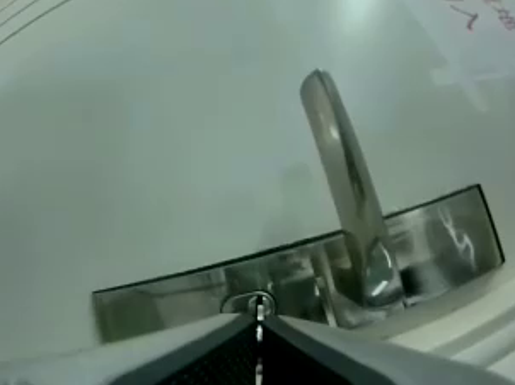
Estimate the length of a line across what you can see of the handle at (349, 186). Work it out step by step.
True span ≈ 2.2 cm
Edge pixels: (331, 192), (372, 180)
Apparent span = √((372 - 331)² + (192 - 180)²) = 43 px
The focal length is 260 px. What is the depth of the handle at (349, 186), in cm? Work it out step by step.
Depth = focal length · true span / apparent span = 260 · 2.2 / 43 = 13.3 cm
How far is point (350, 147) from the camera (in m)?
0.129
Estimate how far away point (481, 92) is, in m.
0.200
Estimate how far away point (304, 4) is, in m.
0.244
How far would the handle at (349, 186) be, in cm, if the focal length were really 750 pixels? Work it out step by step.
Depth = focal length · true span / apparent span = 750 · 2.2 / 43 = 38.4 cm
